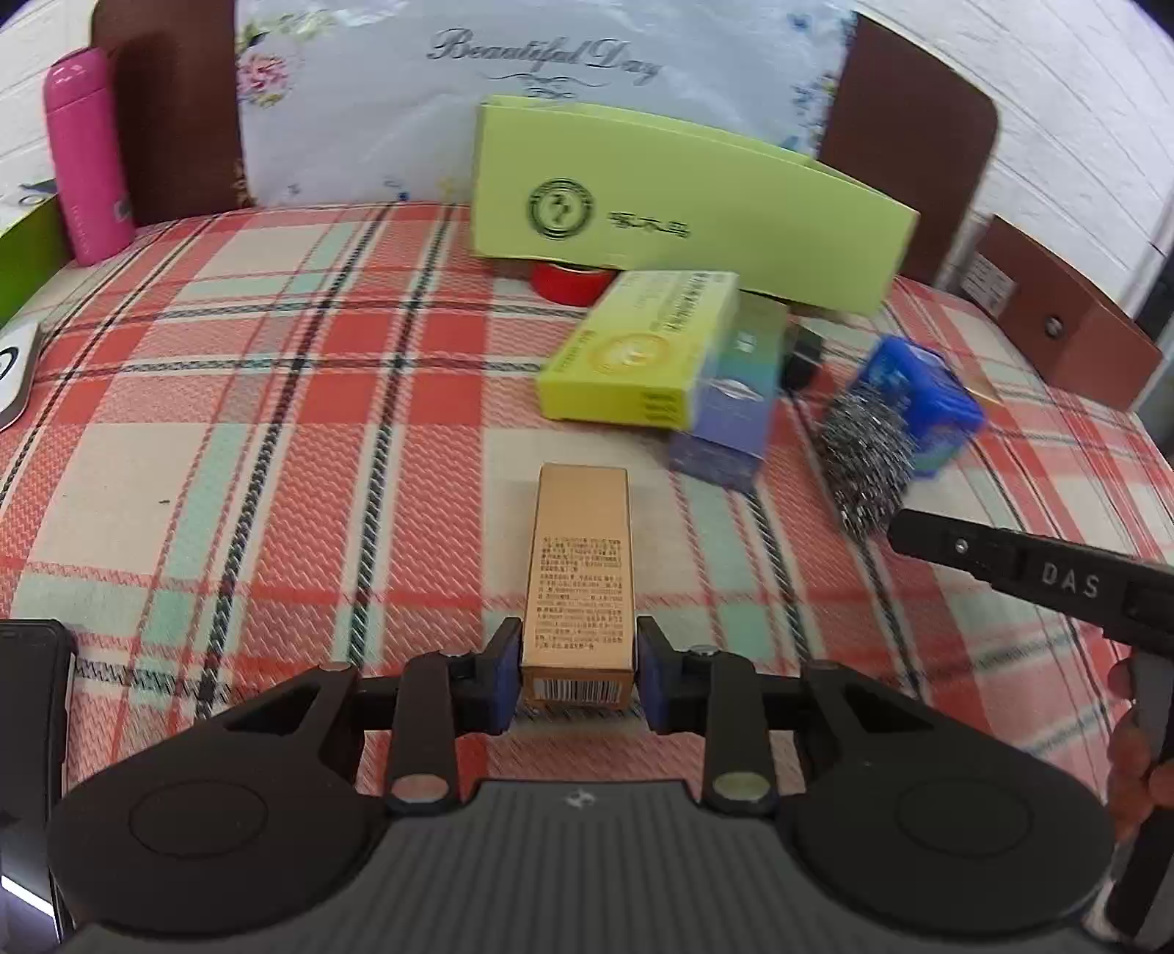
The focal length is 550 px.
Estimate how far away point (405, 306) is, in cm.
26.9
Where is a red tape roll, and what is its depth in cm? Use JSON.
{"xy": [573, 282], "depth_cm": 28.8}
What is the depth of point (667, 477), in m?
0.224
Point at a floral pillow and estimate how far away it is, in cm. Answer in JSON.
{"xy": [529, 58], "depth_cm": 30.5}
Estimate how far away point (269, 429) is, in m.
0.205
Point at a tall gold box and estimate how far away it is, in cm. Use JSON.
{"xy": [579, 579], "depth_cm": 15.0}
